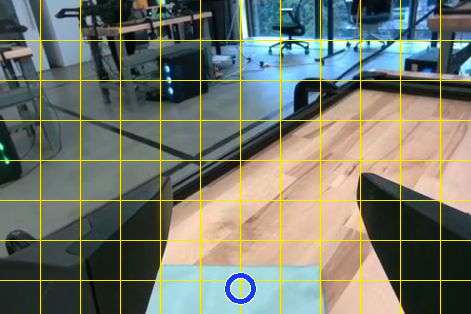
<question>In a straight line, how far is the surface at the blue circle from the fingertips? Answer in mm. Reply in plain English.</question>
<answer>Estimated at 220 millimeters.</answer>
